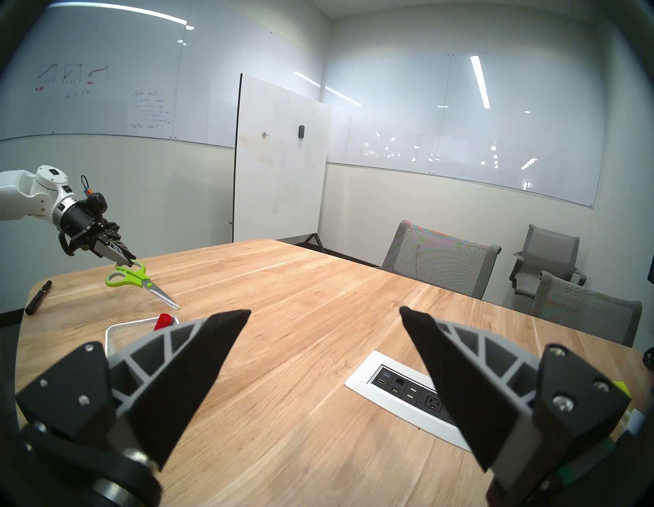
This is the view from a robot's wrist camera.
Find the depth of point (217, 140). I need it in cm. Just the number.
211.9
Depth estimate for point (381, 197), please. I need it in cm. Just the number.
274.2
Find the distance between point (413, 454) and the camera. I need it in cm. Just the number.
28.7
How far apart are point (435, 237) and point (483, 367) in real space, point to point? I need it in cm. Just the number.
107.3
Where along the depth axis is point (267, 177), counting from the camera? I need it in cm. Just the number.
232.7
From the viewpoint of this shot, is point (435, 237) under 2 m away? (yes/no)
Yes
